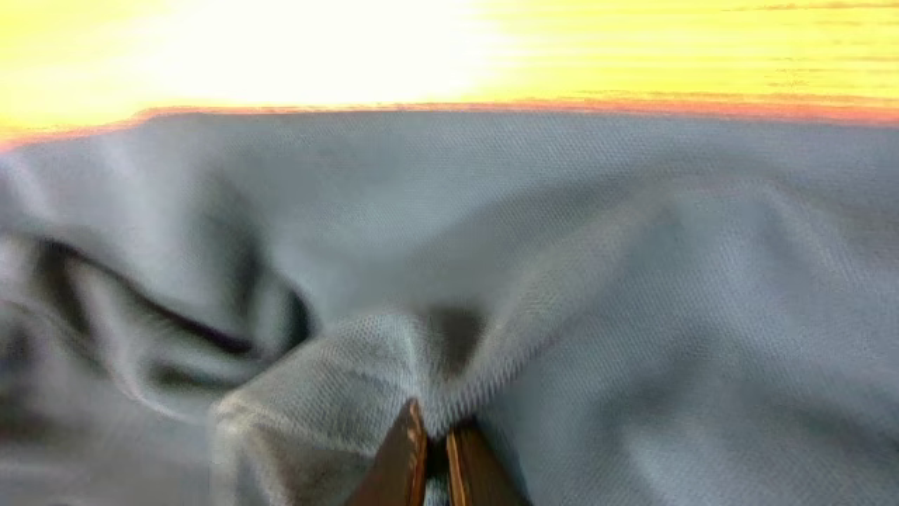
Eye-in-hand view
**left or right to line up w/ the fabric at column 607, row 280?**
right

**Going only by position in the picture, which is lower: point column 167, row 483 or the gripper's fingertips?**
Point column 167, row 483

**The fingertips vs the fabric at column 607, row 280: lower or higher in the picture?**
Lower

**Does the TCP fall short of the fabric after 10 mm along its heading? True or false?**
True

